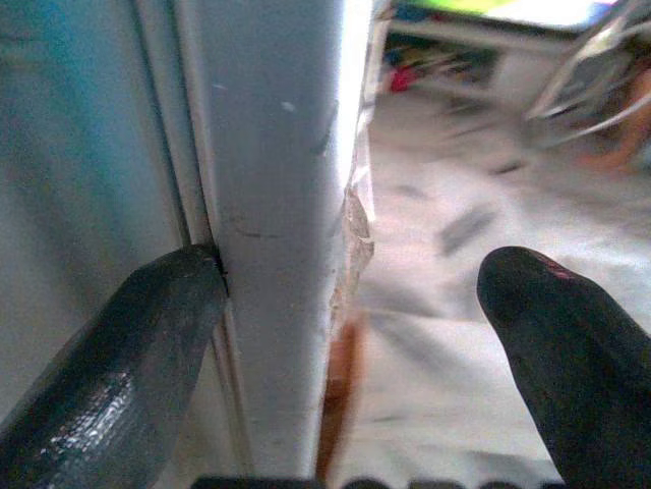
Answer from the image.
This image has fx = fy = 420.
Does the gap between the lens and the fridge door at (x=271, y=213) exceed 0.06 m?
Yep.
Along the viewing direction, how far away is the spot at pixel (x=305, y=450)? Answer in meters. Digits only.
0.173
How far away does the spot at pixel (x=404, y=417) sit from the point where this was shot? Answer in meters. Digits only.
0.860
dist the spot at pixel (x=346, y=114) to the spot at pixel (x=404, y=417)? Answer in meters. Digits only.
0.889
